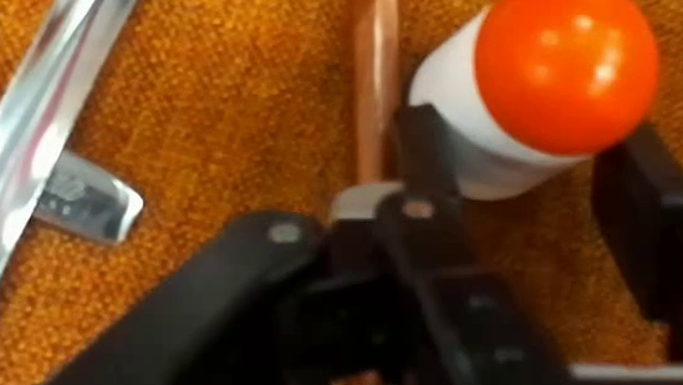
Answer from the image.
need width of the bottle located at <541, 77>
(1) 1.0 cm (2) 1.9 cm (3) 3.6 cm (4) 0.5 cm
(3)
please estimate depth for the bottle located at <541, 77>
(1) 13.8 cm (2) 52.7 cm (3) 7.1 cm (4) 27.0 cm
(1)
